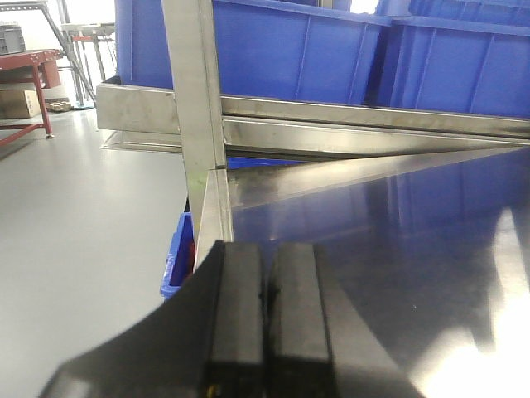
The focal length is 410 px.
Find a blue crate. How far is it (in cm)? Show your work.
Location: (448, 65)
Opposite edges: (453, 111), (460, 20)
Span in the image = √((460 − 453)² + (111 − 20)²) = 91 px
Actual span ≈ 14.5 cm
Depth = focal length × actual span ÷ span in the image = 410 × 14.5 ÷ 91 = 65.3 cm
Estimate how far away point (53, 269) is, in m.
1.587
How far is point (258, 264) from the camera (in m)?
0.100
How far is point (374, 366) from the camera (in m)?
0.068
